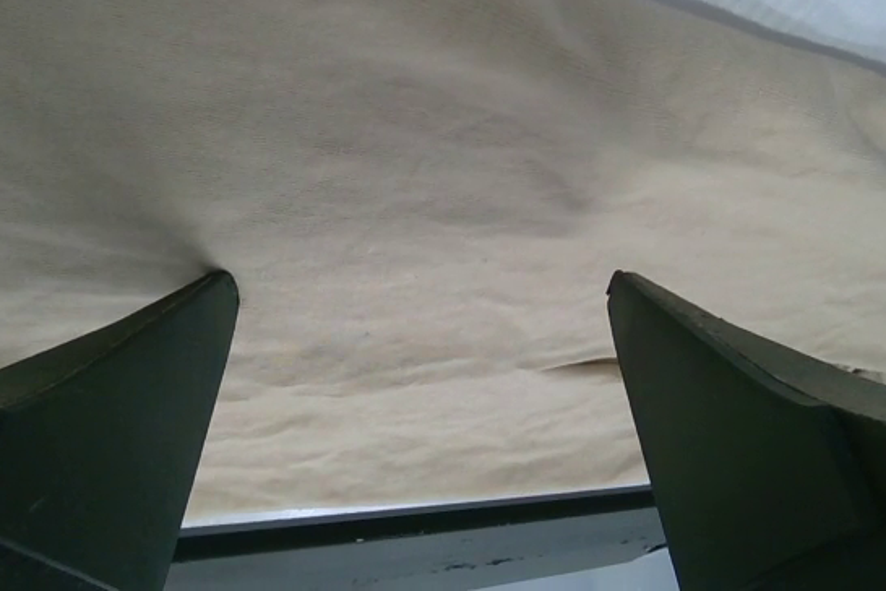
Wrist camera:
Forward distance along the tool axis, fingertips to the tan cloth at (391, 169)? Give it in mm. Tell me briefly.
16mm ahead.

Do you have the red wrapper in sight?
No.

